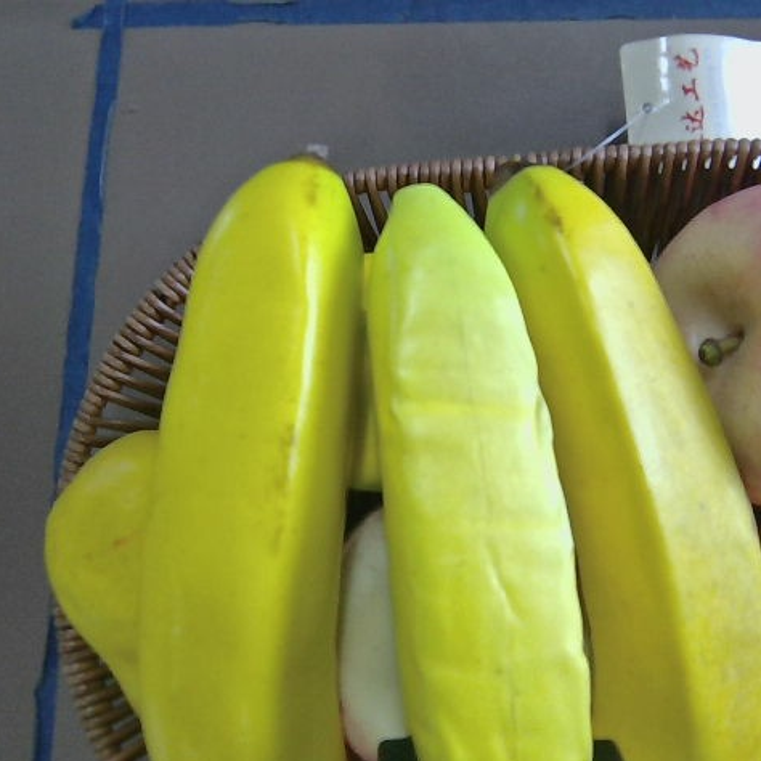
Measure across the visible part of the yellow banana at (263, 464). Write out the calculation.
Real size ≈ 4.1 cm
Edge pixels: (156, 461), (347, 467)
Size in pixels = √((347 − 156)² + (467 − 461)²) = 191 px
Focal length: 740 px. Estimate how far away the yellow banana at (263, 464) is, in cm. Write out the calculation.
Distance from the camera = focal length × real size / size in pixels = 740 × 4.1 / 191 = 15.9 cm
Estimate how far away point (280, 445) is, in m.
0.150
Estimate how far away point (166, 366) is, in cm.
24.2
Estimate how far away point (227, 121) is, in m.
0.278
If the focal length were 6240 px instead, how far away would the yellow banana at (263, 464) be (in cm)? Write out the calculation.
Distance from the camera = focal length × real size / size in pixels = 6240 × 4.1 / 191 = 133.9 cm
